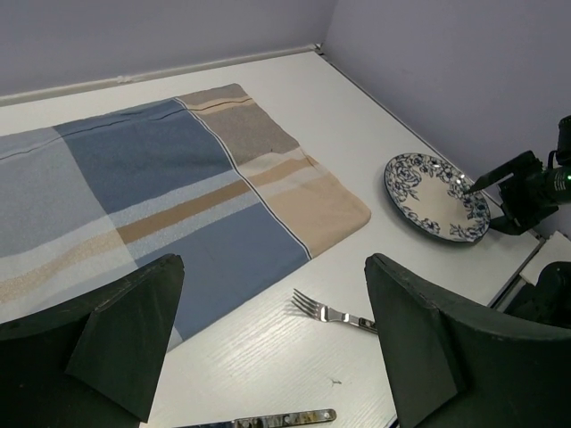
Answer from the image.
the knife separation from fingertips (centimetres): 31.3
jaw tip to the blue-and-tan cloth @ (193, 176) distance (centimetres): 42.6
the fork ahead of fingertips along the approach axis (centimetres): 12.0
